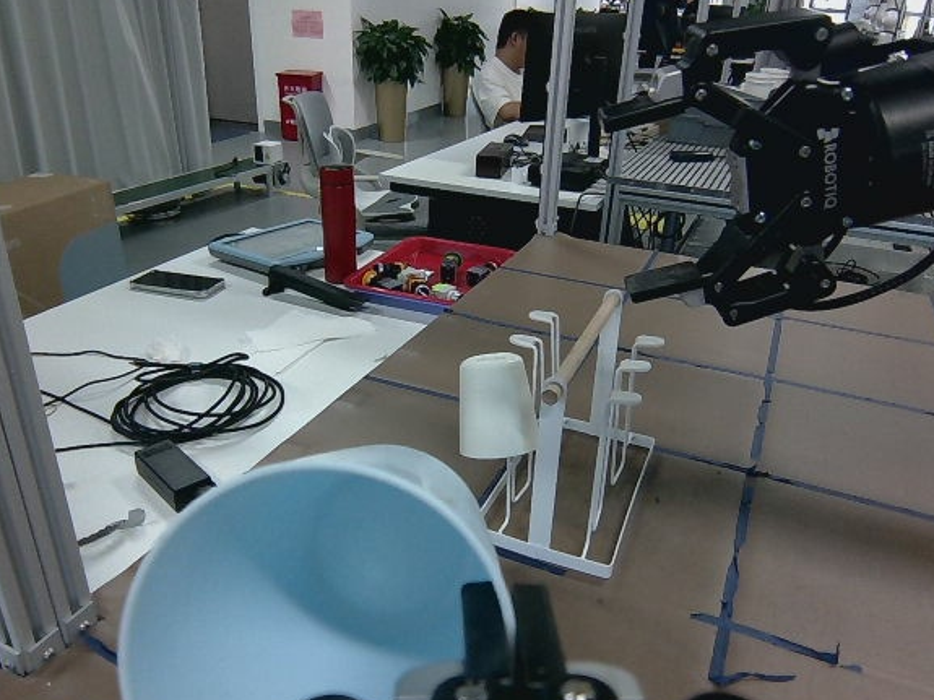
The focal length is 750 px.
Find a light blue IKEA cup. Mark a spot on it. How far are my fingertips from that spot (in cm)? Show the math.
Where the fingertips would meet: at (515, 630), depth ≈ 16.0 cm
Light blue IKEA cup: at (307, 580), depth ≈ 20.5 cm
Ahead = object depth − fingertip depth = 20.5 − 16.0 = 4.5 cm
Right of the fingertips ≈ -5.3 cm
Down from the fingertips ≈ 0.2 cm
Total distance = √(ahead² + right² + down²) = √(4.5² + (-5.3)² + 0.2²) = 7.0 cm
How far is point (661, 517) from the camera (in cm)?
73.4
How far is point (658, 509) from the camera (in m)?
0.744
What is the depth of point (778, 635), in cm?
60.2
